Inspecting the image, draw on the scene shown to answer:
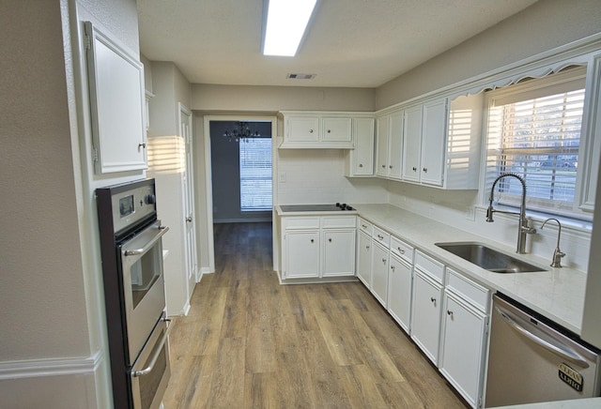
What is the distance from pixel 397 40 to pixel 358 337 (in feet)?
8.19

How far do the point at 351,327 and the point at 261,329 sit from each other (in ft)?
2.76

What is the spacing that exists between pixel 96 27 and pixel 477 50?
2.53 metres

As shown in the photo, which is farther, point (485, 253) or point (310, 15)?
point (485, 253)

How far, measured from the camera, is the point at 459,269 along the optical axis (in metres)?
2.12

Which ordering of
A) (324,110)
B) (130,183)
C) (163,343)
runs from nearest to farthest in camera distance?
(130,183), (163,343), (324,110)

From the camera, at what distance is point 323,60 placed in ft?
10.6

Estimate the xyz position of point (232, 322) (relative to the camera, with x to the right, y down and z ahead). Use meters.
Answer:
(-0.66, 1.14, 3.37)

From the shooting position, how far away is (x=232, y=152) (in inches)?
330

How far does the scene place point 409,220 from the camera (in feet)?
11.6

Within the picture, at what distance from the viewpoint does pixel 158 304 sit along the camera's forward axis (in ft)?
6.34

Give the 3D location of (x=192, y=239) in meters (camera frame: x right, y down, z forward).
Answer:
(-1.29, 0.42, 4.11)

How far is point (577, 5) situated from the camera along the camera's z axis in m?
1.85

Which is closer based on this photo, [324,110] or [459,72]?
[459,72]

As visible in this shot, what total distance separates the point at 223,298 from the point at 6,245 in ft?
9.39

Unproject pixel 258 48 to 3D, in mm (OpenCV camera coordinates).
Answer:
(-348, -1301, 2885)

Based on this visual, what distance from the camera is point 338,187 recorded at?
4805mm

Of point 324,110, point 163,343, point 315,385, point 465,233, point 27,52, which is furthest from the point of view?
point 324,110

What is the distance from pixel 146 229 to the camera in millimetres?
1735

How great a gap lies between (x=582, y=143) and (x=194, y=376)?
2.78 meters

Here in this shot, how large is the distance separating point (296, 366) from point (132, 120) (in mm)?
2058

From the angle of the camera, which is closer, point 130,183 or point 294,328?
point 130,183

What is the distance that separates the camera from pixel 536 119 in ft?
7.76
